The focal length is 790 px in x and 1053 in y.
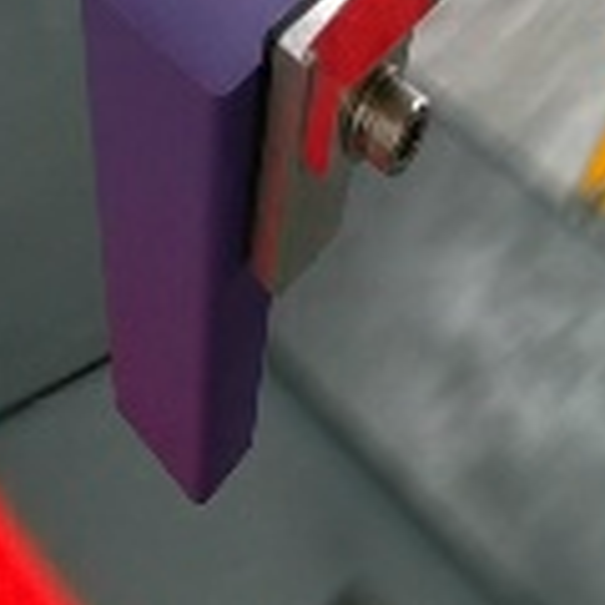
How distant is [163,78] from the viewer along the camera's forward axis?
11.5cm

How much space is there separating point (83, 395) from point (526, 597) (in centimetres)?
31.8

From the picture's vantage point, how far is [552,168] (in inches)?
28.87

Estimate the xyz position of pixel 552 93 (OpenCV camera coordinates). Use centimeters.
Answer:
(20.6, -13.2, 71.4)

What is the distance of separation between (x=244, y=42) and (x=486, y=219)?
0.54 metres

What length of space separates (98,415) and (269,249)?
0.42 metres

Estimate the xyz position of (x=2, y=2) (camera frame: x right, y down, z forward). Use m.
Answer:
(-0.196, -0.149, 0.496)

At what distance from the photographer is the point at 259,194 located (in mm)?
128

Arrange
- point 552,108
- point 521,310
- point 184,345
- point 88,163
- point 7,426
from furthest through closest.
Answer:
point 552,108 → point 521,310 → point 88,163 → point 7,426 → point 184,345

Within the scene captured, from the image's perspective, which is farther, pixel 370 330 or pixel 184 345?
pixel 370 330

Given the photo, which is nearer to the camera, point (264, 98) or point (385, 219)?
point (264, 98)

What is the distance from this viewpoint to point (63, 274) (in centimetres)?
52.4

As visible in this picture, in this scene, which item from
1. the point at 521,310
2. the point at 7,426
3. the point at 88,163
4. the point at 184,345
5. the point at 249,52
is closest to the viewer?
the point at 249,52

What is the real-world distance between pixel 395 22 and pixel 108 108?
0.164 feet

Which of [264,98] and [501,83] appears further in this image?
[501,83]

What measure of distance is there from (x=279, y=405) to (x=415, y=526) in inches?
4.60

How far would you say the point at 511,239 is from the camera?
629mm

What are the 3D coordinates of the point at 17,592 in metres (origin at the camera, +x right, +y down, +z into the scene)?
(-0.136, 0.105, 0.360)

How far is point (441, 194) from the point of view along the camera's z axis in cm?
64.5

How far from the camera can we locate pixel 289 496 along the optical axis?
1.807ft

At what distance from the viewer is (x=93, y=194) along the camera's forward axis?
1.798 ft

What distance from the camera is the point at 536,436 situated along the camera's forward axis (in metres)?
0.59

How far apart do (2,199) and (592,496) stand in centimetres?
42.3
